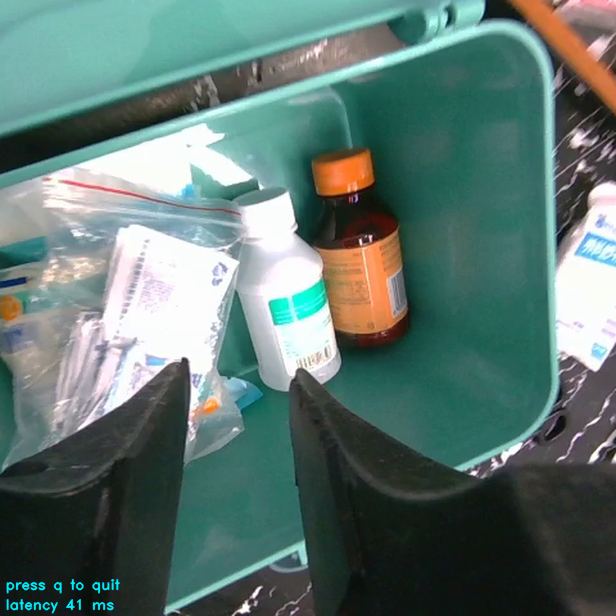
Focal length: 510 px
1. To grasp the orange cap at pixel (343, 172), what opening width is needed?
27 mm
